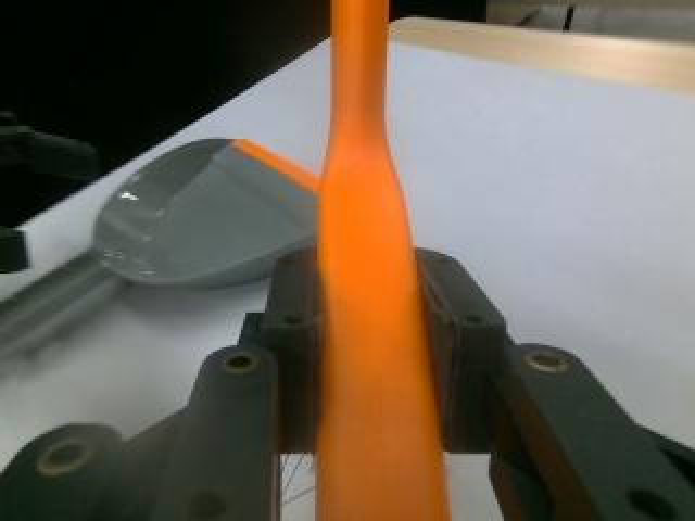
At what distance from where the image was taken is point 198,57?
760mm

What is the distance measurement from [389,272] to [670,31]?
1857 mm

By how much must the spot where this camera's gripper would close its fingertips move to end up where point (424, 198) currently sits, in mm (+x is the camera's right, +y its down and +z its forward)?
(46, -45, 188)

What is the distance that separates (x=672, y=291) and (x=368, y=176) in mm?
189

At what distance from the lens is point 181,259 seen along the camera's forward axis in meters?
0.315

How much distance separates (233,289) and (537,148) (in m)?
0.212

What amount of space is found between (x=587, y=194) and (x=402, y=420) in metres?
0.243

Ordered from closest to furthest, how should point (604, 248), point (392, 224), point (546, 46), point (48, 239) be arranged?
1. point (392, 224)
2. point (604, 248)
3. point (48, 239)
4. point (546, 46)

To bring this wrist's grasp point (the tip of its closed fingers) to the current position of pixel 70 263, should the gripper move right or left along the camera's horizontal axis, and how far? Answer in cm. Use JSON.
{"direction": "left", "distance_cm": 17.4}

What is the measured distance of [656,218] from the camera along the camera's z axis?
0.809 feet

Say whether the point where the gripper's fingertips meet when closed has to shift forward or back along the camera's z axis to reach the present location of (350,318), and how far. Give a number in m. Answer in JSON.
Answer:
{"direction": "back", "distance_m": 0.035}

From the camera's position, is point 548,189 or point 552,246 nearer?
point 552,246

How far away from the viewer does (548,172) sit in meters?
0.289

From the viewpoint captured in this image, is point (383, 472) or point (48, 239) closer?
point (383, 472)

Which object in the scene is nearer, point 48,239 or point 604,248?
point 604,248

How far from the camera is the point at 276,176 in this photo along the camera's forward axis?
348mm

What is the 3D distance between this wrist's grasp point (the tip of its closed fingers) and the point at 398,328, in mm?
37

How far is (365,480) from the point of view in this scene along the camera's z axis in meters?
0.067

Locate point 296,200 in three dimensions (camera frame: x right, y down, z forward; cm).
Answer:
(-3.5, -4.1, 32.2)

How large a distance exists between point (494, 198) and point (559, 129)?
78 millimetres

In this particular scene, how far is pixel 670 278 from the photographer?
8.70 inches

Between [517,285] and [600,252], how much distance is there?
0.044 meters

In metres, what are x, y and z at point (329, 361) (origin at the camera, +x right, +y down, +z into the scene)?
(-0.003, 0.016, 0.077)

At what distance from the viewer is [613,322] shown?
0.212 meters

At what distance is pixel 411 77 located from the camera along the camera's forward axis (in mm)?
416

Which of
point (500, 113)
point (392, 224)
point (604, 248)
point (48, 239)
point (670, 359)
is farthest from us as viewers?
point (48, 239)

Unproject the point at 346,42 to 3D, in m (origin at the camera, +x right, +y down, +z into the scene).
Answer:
(0.000, -0.045, 0.096)
